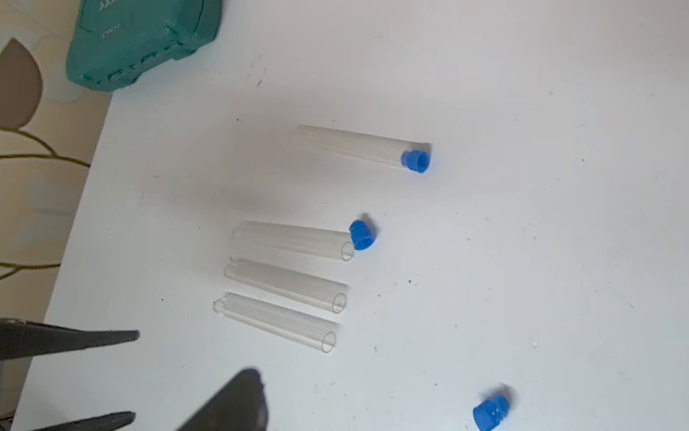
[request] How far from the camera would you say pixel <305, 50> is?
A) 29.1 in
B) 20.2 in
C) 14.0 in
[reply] B)
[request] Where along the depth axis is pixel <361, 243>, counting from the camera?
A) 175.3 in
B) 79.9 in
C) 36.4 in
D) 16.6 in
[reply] D)
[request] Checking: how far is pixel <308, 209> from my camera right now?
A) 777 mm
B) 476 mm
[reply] B)
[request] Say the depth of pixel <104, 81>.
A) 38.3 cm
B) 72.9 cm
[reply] B)
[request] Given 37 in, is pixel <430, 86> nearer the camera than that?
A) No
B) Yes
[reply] B)
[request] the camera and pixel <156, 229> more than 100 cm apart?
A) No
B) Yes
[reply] A)
